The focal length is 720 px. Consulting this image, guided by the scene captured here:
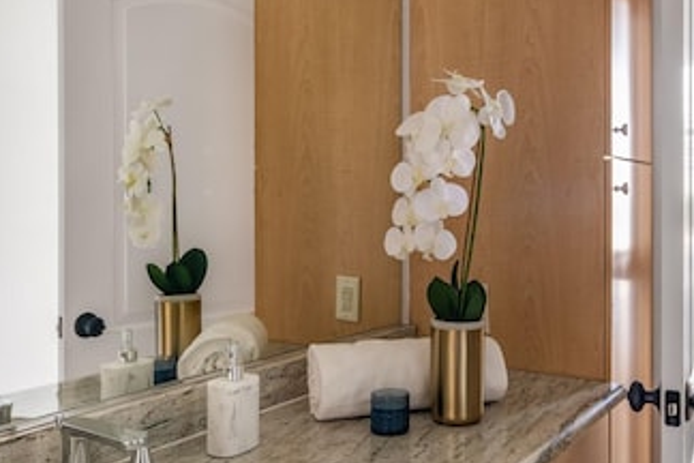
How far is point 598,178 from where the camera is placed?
159 centimetres

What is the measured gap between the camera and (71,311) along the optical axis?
3.90ft

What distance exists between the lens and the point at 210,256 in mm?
1454

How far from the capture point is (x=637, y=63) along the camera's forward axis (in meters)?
1.77

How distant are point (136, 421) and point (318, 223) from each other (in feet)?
2.22

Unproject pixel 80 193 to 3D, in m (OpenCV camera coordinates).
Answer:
(-0.40, -0.06, 1.17)

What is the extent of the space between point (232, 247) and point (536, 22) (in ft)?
2.88

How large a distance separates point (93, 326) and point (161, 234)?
0.20 m

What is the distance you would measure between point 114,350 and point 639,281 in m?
1.28

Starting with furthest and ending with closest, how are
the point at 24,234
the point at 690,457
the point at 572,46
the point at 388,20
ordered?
the point at 388,20 → the point at 572,46 → the point at 690,457 → the point at 24,234

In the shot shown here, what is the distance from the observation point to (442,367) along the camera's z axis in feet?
4.39

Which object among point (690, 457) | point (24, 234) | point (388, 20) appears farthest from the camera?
point (388, 20)

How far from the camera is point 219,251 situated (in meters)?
1.47

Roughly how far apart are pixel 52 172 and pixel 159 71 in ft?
0.94

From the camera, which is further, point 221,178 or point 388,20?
point 388,20

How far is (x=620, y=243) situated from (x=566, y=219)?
0.50 feet

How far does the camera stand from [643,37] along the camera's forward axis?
1818 millimetres

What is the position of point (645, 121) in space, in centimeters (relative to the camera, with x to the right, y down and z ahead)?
(82, -30, 185)

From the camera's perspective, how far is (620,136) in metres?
1.65

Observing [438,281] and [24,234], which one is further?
[438,281]

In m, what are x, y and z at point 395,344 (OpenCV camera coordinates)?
(0.10, 0.23, 1.47)

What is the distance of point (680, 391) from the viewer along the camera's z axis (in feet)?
3.68
